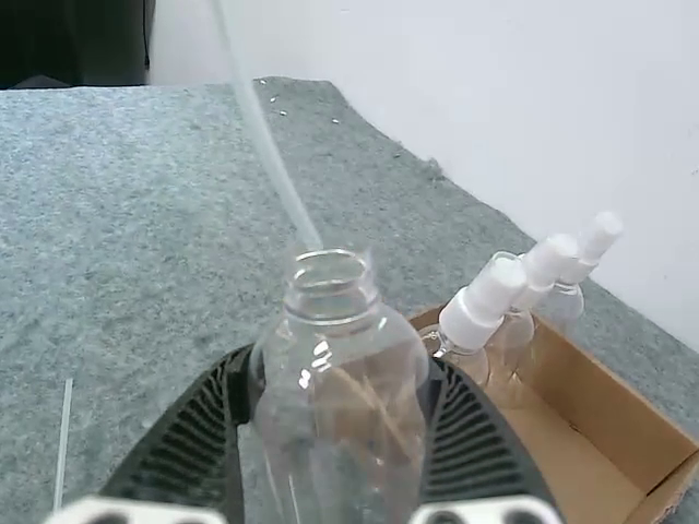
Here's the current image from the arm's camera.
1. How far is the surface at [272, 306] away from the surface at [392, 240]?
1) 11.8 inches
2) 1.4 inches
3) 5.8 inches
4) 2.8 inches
3)
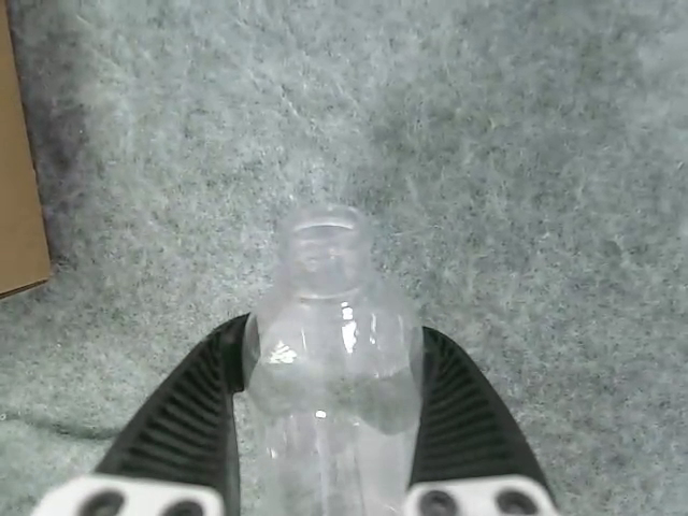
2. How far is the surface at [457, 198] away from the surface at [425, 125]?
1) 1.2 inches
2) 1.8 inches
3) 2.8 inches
1)
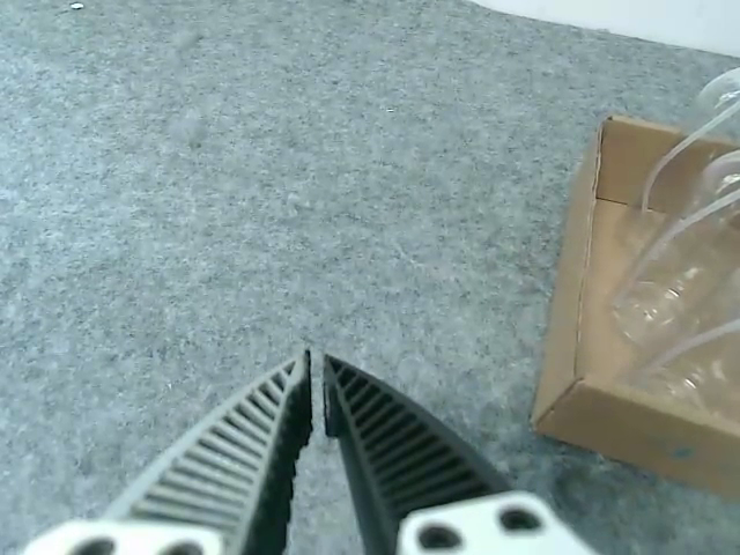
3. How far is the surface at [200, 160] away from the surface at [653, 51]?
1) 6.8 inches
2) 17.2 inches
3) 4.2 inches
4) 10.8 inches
4)
